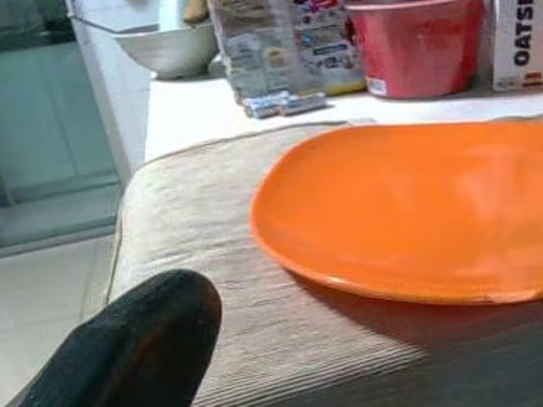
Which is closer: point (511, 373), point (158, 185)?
point (511, 373)
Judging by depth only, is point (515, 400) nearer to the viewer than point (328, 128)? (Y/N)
Y
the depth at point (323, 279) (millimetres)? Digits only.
224
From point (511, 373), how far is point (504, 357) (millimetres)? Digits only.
9
